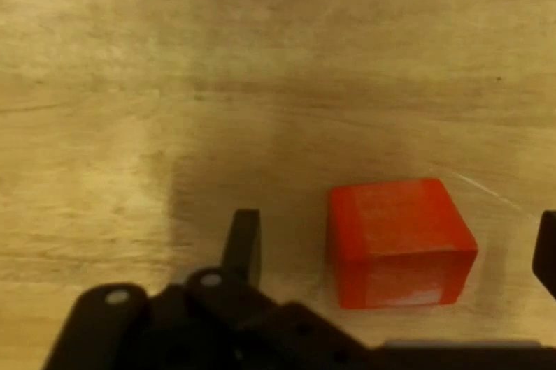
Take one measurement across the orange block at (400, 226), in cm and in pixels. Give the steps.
True span ≈ 4.2 cm
Opposite edges: (397, 181), (406, 307)
Span in the image = √((406 - 397)² + (307 - 181)²) = 126 px
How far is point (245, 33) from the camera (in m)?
0.17
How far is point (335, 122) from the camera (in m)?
0.18
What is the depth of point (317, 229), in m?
0.18
